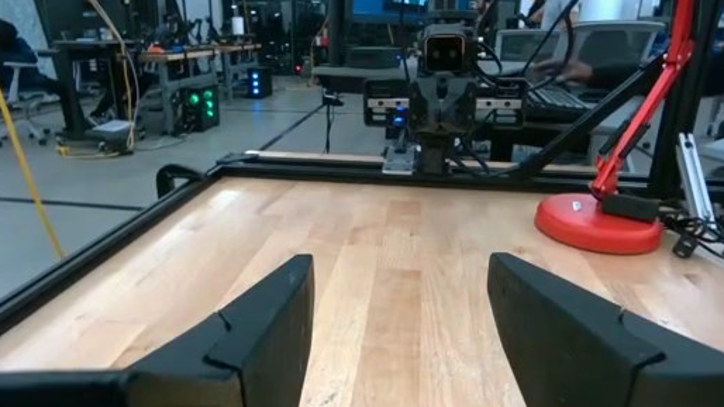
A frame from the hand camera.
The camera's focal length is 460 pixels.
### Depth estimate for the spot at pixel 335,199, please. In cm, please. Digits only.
69.1

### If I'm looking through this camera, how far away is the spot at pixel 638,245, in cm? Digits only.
53.2

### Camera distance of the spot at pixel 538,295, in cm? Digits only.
8.2

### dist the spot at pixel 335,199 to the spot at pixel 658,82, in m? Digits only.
0.475

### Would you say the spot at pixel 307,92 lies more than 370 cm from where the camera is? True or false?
true

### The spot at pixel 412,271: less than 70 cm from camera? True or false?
true

